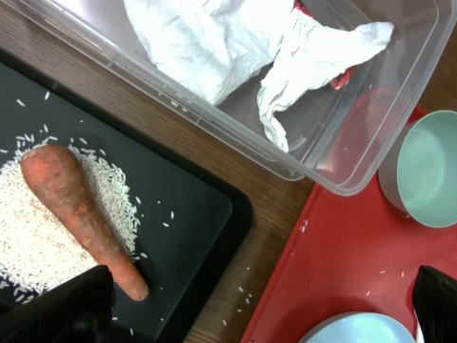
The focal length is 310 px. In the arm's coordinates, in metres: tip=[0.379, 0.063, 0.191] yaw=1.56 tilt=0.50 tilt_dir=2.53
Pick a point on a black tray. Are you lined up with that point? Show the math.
Black tray: pixel (190, 248)
Going straight down, the gripper lands at: (200, 198)
Error right in the image ≈ -0.009 m
Error up in the image ≈ -0.047 m
Image right, in the arm's axes = (cos(yaw), sin(yaw)) = (cos(1.56), sin(1.56)) = (0.011, 1.000)
Image up, in the arm's axes = (-sin(yaw), cos(yaw)) = (-1.000, 0.011)
Move = error right · image right + error up · image up = -0.009 · (0.011, 1.000) + (-0.047) · (-1.000, 0.011) = (0.047, -0.010) m
Goal = tip + move = (0.379, 0.063) + (0.047, -0.010) = (0.426, 0.053) m
Distance to move = √(0.047² + (-0.010)²) = 0.048 m
Lined up (within 0.02 m)? 0.048 ≥ 0.02, so no
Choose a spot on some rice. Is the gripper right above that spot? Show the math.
Rice: pixel (35, 255)
Going straight down, the gripper lands at: (200, 198)
Error right in the image ≈ -0.133 m
Error up in the image ≈ -0.043 m
Image right, in the arm's axes = (cos(yaw), sin(yaw)) = (cos(1.56), sin(1.56)) = (0.011, 1.000)
Image up, in the arm's axes = (-sin(yaw), cos(yaw)) = (-1.000, 0.011)
Move = error right · image right + error up · image up = -0.133 · (0.011, 1.000) + (-0.043) · (-1.000, 0.011) = (0.042, -0.133) m
Goal = tip + move = (0.379, 0.063) + (0.042, -0.133) = (0.421, -0.070) m
Distance to move = √(0.042² + (-0.133)²) = 0.139 m
Lined up (within 0.02 m)? 0.139 ≥ 0.02, so no
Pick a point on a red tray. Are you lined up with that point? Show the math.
Red tray: pixel (357, 249)
Going straight down, the gripper lands at: (200, 198)
Error right in the image ≈ 0.170 m
Error up in the image ≈ -0.061 m
Image right, in the arm's axes = (cos(yaw), sin(yaw)) = (cos(1.56), sin(1.56)) = (0.011, 1.000)
Image up, in the arm's axes = (-sin(yaw), cos(yaw)) = (-1.000, 0.011)
Move = error right · image right + error up · image up = 0.170 · (0.011, 1.000) + (-0.061) · (-1.000, 0.011) = (0.063, 0.169) m
Goal = tip + move = (0.379, 0.063) + (0.063, 0.169) = (0.442, 0.232) m
Distance to move = √(0.063² + 0.169²) = 0.180 m
Lined up (within 0.02 m)? 0.180 ≥ 0.02, so no
